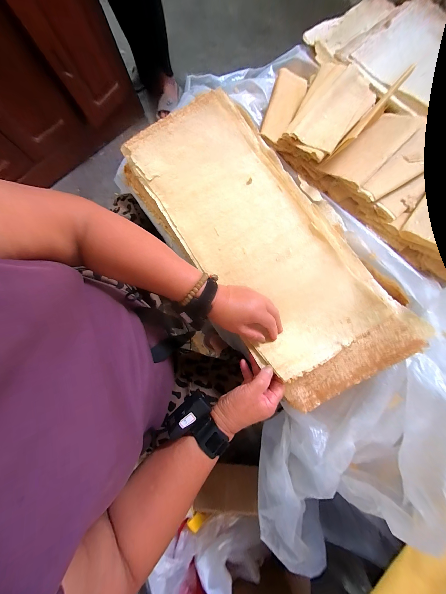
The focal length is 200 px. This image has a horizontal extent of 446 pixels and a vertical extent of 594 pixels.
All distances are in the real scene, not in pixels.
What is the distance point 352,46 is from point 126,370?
3.245 ft

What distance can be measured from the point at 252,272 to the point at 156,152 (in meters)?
0.38

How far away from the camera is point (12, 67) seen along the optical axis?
79.2 centimetres

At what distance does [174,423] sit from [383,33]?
3.563 feet

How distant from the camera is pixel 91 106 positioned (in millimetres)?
983

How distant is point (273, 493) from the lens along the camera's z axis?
394 millimetres

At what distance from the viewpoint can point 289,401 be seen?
0.38 metres

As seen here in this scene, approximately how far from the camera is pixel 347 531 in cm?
46.5

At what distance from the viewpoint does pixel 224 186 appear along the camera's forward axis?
1.534ft

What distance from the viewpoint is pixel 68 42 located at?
0.80 m

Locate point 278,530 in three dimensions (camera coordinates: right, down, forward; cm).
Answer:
(10.4, 43.8, 37.6)

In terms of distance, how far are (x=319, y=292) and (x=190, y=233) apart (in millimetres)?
307

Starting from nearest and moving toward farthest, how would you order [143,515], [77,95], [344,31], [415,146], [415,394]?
[143,515], [415,394], [415,146], [344,31], [77,95]

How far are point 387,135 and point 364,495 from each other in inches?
29.74

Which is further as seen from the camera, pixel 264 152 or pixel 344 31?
pixel 344 31

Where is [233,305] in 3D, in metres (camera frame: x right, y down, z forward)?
(0.017, 0.014, 0.330)

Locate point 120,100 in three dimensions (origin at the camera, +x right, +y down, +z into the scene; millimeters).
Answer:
(-520, -998, 1016)

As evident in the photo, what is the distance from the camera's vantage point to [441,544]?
221 mm

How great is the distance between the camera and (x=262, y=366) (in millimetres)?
348

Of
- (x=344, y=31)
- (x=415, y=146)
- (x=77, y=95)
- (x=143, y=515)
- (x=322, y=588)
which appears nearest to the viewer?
(x=143, y=515)

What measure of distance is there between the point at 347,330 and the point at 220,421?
28.8cm

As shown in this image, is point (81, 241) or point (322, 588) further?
point (322, 588)

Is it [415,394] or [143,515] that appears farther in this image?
[415,394]
